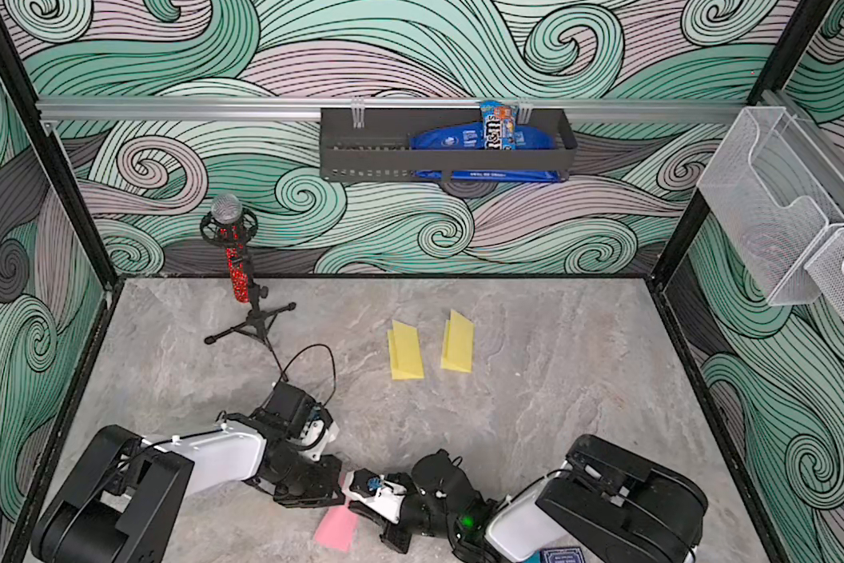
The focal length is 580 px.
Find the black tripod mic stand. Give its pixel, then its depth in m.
(236, 226), 0.979 m
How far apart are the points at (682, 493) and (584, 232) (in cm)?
77.9
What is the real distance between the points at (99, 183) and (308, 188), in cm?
39.8
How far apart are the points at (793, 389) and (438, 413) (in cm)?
55.4
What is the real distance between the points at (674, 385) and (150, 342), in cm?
98.5
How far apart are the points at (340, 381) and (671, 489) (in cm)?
63.4
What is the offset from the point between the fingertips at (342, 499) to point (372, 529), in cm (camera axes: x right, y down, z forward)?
4.6, 3.8, -2.7
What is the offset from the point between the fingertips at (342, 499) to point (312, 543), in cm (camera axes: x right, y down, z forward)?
-4.3, 5.4, -4.1
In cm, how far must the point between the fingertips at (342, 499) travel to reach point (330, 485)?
10.7
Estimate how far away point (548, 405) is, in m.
1.04
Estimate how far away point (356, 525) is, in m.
0.89
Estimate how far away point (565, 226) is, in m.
1.19
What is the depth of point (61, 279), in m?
1.10
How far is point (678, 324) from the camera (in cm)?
122.4
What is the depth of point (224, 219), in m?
0.97
